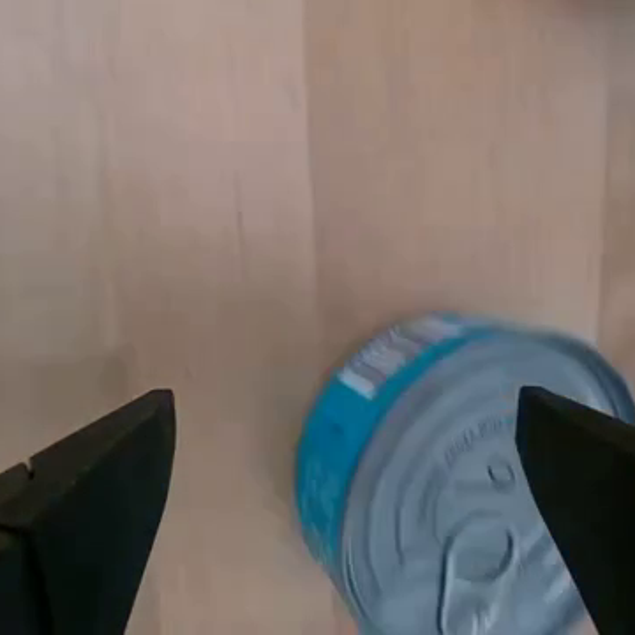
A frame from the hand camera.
> You're looking through the wrist camera. How would you move to aim straight at the can at x=429, y=540? Reply in plain English.
It needs 1.9cm right and 3.7cm down.
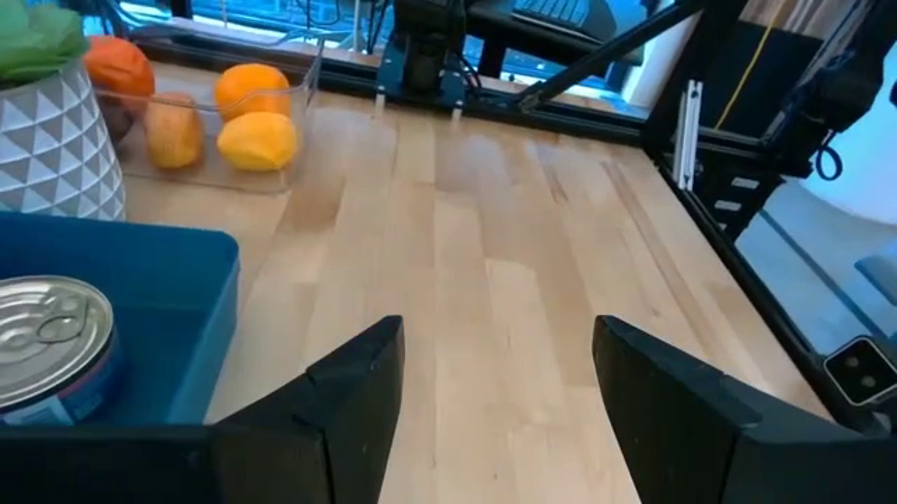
> You're looking through the wrist camera. How would you move to aim straight at the yellow fruit at x=259, y=146? Reply in plain English.
It needs 19.4cm left and 0.8cm up.
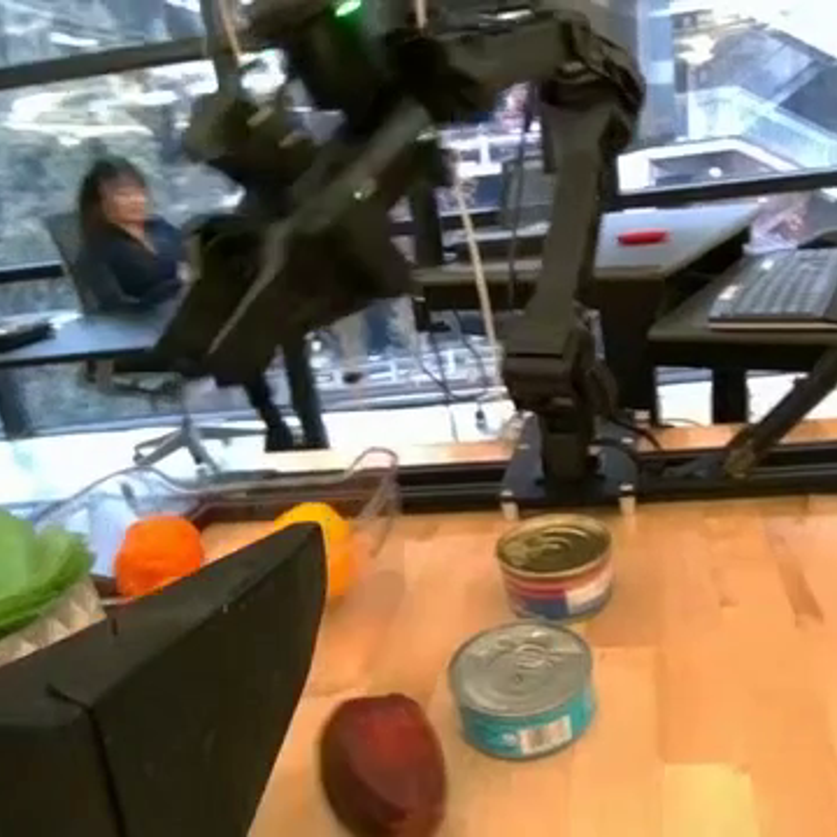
> You're looking through the wrist camera. How would you move to aim straight at the fruit at x=384, y=780? Reply in plain English.
It needs 8.3cm left and 24.9cm down.
